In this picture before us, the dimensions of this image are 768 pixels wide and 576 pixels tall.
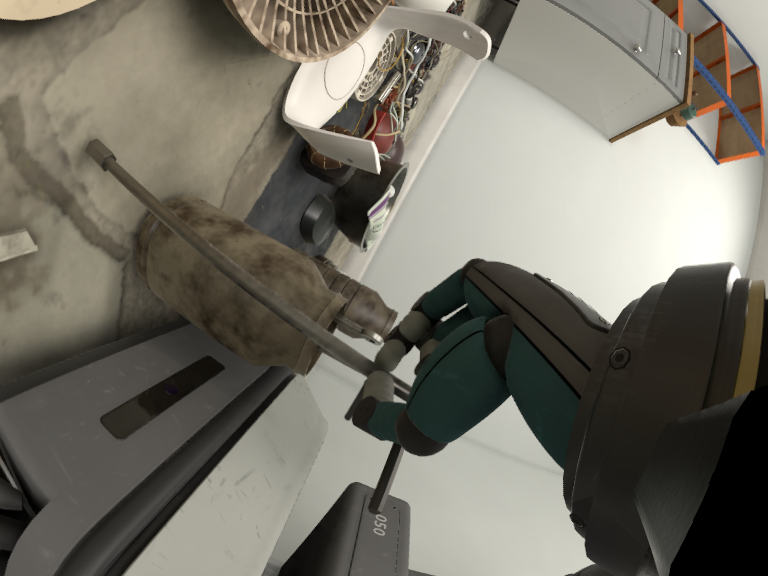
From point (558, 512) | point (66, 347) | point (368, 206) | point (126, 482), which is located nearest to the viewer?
point (126, 482)

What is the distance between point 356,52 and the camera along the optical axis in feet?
1.139

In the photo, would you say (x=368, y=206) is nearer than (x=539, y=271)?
Yes

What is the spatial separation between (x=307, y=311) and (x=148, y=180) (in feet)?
0.608

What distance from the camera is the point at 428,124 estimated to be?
1249 mm

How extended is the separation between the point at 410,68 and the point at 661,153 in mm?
1621

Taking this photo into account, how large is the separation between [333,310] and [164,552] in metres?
0.207

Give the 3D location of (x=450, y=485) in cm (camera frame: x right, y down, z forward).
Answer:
(26.5, 78.6, 103.2)

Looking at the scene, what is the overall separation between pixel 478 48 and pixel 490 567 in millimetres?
1279

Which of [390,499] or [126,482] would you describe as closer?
[126,482]

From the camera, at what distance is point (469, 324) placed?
81 millimetres

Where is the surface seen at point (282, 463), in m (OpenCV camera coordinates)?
(-0.087, 0.150, 0.224)

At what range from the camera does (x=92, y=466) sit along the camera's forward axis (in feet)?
0.310

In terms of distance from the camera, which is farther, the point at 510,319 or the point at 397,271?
the point at 397,271

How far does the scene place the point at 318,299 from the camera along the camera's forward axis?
0.241 meters

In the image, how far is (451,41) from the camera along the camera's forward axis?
32.8 cm

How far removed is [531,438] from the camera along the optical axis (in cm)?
142.2

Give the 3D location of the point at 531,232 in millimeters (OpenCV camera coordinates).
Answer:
(677, -255, 1288)

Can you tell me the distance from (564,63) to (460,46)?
106.5 centimetres

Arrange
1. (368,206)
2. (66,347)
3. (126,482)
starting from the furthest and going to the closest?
(368,206) → (66,347) → (126,482)

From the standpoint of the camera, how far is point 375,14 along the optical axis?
0.247 meters

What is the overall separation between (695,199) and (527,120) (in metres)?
1.263

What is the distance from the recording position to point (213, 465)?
16.5 centimetres
